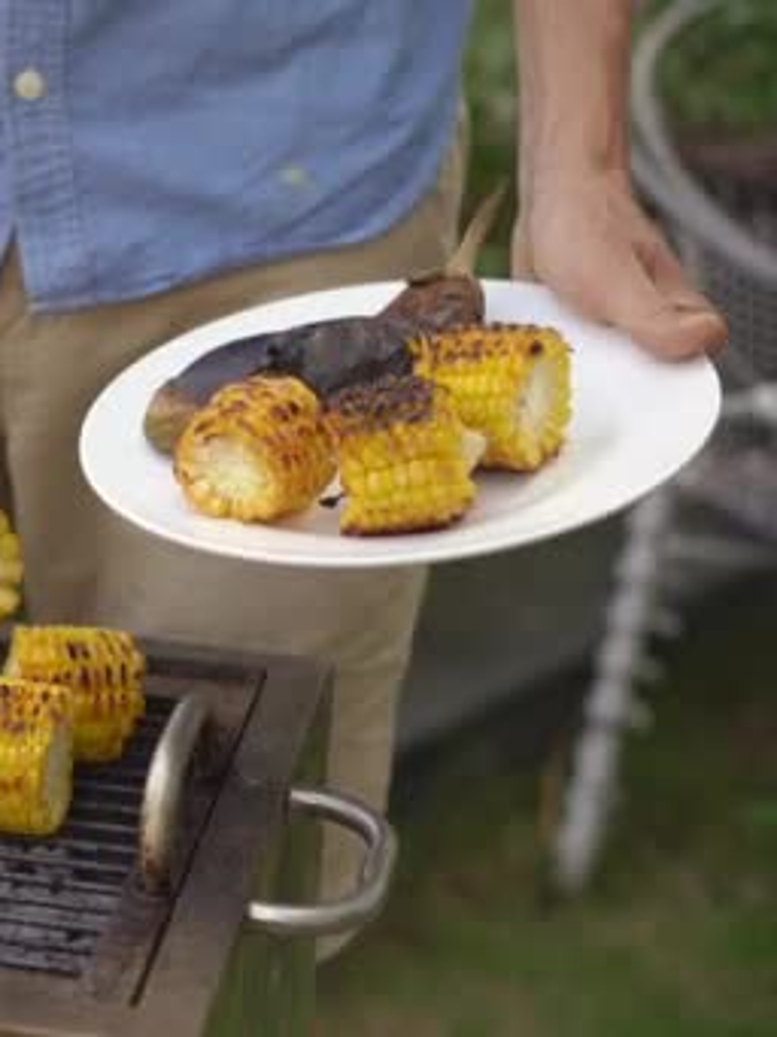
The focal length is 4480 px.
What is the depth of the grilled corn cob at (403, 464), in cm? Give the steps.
Opposite edges: (402, 375), (402, 535)
Physical size ≈ 6.1 cm
Size in the image = 535 - 375 = 160 px
Depth = focal length × physical size / size in the image = 4480 × 6.1 / 160 = 170.8 cm
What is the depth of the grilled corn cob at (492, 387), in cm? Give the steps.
Opposite edges: (415, 371), (572, 371)
Physical size ≈ 6.1 cm
Size in the image = 572 - 415 = 157 px
Depth = focal length × physical size / size in the image = 4480 × 6.1 / 157 = 174.1 cm
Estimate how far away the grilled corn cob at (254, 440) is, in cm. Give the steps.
Opposite edges: (173, 451), (335, 451)
Physical size ≈ 6.3 cm
Size in the image = 335 - 173 = 162 px
Depth = focal length × physical size / size in the image = 4480 × 6.3 / 162 = 174.2 cm
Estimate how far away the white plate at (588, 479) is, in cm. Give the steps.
Opposite edges: (78, 436), (718, 416)
Physical size ≈ 24.9 cm
Size in the image = √((718 - 78)² + (436 - 416)²) = 640 px
Depth = focal length × physical size / size in the image = 4480 × 24.9 / 640 = 174.3 cm
